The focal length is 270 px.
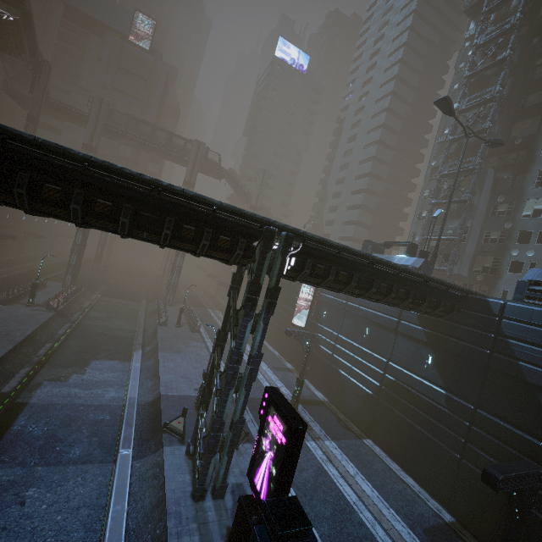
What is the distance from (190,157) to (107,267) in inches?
1182

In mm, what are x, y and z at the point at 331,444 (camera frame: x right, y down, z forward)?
(4074, 11653, 18234)

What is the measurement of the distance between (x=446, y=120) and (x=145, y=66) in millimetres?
60293

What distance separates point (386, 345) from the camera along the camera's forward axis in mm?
20859

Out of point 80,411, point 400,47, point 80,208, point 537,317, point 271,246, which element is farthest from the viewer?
point 400,47

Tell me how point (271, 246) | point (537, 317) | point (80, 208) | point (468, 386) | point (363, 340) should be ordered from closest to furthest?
point (80, 208) → point (271, 246) → point (537, 317) → point (468, 386) → point (363, 340)

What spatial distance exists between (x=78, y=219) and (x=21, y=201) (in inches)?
55.6

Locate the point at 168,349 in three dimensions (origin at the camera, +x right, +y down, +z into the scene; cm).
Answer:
(-1011, 770, 2662)

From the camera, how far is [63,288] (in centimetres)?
3781

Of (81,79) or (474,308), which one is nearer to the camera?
(474,308)

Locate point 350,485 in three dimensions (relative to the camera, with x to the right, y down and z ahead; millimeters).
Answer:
(4353, 11802, 14898)

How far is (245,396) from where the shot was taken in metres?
11.8

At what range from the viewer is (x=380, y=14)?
2275 inches

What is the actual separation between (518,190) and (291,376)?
3013 centimetres

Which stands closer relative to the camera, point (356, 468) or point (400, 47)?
point (356, 468)

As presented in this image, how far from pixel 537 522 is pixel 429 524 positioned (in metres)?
4.43

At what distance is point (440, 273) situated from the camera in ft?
108

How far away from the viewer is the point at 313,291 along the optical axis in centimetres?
3080

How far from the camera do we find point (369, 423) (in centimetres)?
2059

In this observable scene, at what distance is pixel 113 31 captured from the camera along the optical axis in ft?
186

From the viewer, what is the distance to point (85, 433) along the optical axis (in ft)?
49.2

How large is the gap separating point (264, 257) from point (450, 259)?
26744 mm

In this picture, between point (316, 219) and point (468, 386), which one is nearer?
point (468, 386)
